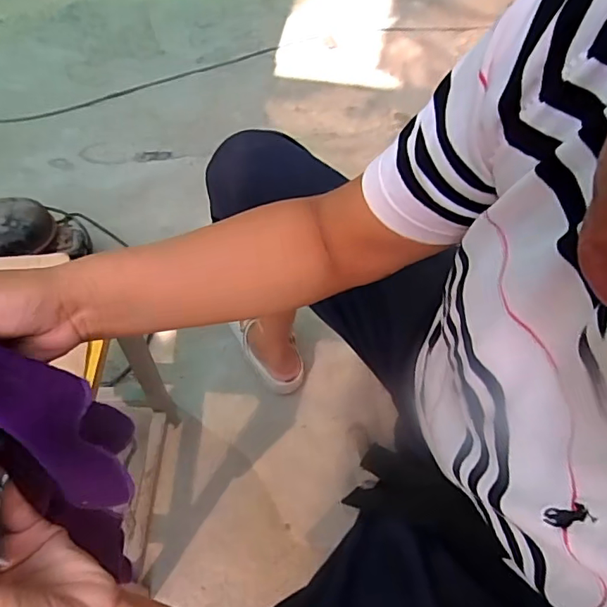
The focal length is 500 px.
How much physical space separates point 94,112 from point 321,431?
1.094 m

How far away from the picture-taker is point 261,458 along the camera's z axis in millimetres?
899

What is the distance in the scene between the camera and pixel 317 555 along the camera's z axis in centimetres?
81.0

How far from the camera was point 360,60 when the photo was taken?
4.888ft

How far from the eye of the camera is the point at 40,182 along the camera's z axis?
1.255 meters

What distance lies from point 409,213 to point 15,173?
1.276 meters

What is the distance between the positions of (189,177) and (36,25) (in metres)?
0.893

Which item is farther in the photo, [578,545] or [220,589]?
[220,589]

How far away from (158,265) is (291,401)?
0.649 m

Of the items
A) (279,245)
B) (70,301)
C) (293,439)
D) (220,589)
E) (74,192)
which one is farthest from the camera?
(74,192)

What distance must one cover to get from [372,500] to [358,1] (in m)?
1.672

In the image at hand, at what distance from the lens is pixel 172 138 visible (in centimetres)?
134.6

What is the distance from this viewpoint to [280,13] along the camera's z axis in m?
1.701

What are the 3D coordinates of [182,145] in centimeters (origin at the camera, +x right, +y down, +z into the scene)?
(-32.9, -42.7, 134.0)

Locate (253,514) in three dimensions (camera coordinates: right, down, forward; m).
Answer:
(-0.085, 0.351, 0.841)

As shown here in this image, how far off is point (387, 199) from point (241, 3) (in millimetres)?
1684

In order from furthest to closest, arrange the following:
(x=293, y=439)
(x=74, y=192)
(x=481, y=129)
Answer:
(x=74, y=192)
(x=293, y=439)
(x=481, y=129)

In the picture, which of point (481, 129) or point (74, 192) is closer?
point (481, 129)

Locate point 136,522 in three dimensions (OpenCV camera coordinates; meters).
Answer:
(-0.256, 0.332, 0.757)

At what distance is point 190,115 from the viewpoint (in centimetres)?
136.8

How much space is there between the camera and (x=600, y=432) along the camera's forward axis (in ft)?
0.805

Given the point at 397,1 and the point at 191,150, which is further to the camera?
the point at 397,1

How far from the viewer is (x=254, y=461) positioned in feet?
2.933
